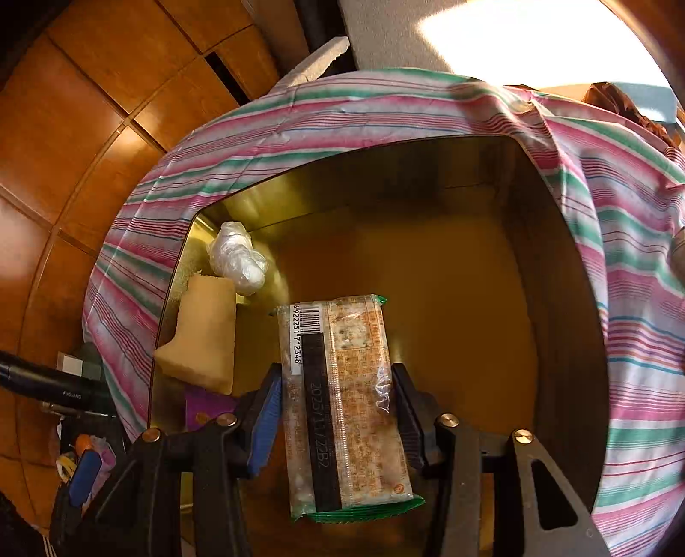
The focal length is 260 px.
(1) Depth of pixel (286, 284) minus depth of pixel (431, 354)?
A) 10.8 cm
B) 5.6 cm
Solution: B) 5.6 cm
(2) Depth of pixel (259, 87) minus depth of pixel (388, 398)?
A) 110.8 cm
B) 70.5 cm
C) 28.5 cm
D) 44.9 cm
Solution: B) 70.5 cm
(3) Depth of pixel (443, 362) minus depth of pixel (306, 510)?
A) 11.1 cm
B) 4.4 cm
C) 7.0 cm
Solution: C) 7.0 cm
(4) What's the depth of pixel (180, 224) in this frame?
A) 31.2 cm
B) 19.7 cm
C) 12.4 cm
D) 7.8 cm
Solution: A) 31.2 cm
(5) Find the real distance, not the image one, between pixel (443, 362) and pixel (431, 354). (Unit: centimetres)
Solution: 0.9 cm
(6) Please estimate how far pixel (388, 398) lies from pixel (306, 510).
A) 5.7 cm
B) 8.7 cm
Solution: A) 5.7 cm
